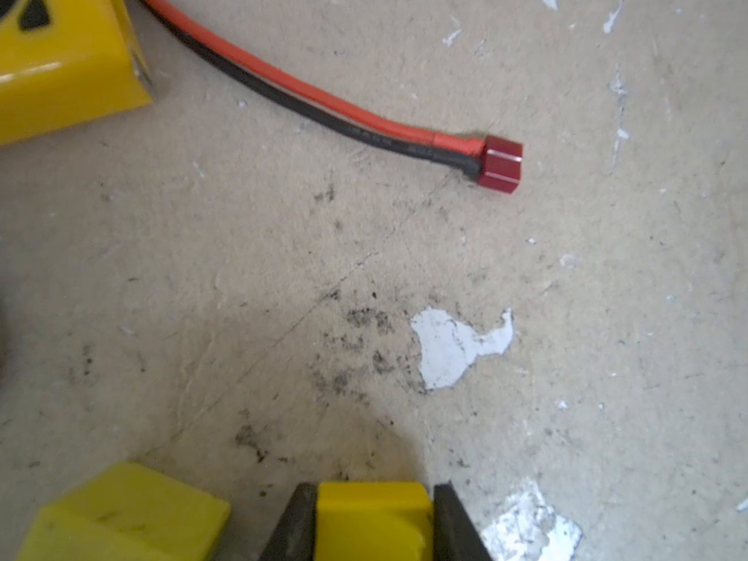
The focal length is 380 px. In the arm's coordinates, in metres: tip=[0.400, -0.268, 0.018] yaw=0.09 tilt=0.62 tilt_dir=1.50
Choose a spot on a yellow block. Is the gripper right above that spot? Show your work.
Yellow block: at (373, 557)
Going straight down, the gripper lands at: (369, 513)
Gap right in the picture ≈ -0.001 m
Gap up in the picture ≈ -0.003 m
Picture right, in the arm's axes = (cos(yaw), sin(yaw)) = (cos(0.09), sin(0.09)) = (0.996, 0.090)
Picture up, in the arm's axes = (-sin(yaw), cos(yaw)) = (-0.090, 0.996)
Move = gap right × picture right + gap up × picture up = -0.001 × (0.996, 0.090) + (-0.003) × (-0.090, 0.996) = (-0.001, -0.003) m
New position = tip + move = (0.400, -0.268) + (-0.001, -0.003) = (0.399, -0.271) m
Distance to move = √((-0.001)² + (-0.003)²) = 0.003 m
Lined up (within 0.02 m)? 0.003 < 0.02, so yes
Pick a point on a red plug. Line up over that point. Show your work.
Red plug: at (501, 163)
Going straight down, the gripper lands at: (369, 513)
Gap right in the picture ≈ 0.037 m
Gap up in the picture ≈ 0.086 m
Picture right, in the arm's axes = (cos(yaw), sin(yaw)) = (cos(0.09), sin(0.09)) = (0.996, 0.090)
Picture up, in the arm's axes = (-sin(yaw), cos(yaw)) = (-0.090, 0.996)
Move = gap right × picture right + gap up × picture up = 0.037 × (0.996, 0.090) + 0.086 × (-0.090, 0.996) = (0.029, 0.089) m
New position = tip + move = (0.400, -0.268) + (0.029, 0.089) = (0.429, -0.179) m
Distance to move = √(0.029² + 0.089²) = 0.094 m
Lined up before moving (within 0.02 m)? 0.094 ≥ 0.02, so no
